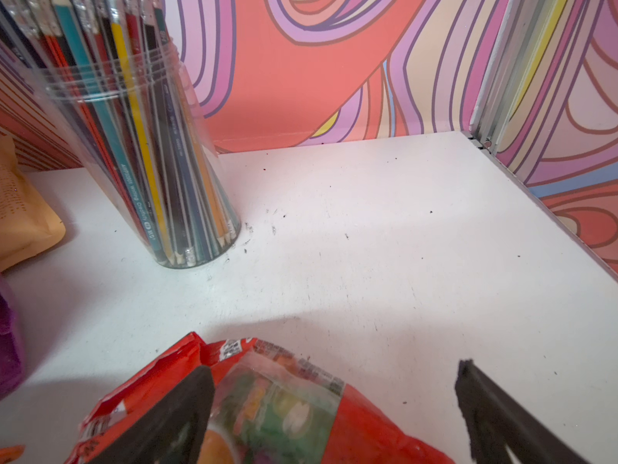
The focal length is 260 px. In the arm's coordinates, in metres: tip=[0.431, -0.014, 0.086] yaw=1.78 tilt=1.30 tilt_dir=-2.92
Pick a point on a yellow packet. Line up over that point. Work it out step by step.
Yellow packet: pixel (22, 219)
Spot straight below the gripper: (330, 401)
Offset right in the picture ~ -0.315 m
Offset up in the picture ~ 0.170 m
Picture right, in the arm's axes = (cos(yaw), sin(yaw)) = (cos(1.78), sin(1.78)) = (-0.208, 0.978)
Picture up, in the arm's axes = (-sin(yaw), cos(yaw)) = (-0.978, -0.208)
Move = offset right * picture right + offset up * picture up = -0.315 * (-0.208, 0.978) + 0.170 * (-0.978, -0.208) = (-0.101, -0.343) m
Target = tip + move = (0.431, -0.014) + (-0.101, -0.343) = (0.330, -0.357) m
Length of the move = sqrt((-0.101)**2 + (-0.343)**2) = 0.358 m
Lined up to begin with (within 0.02 m)? 0.358 >= 0.02, so no
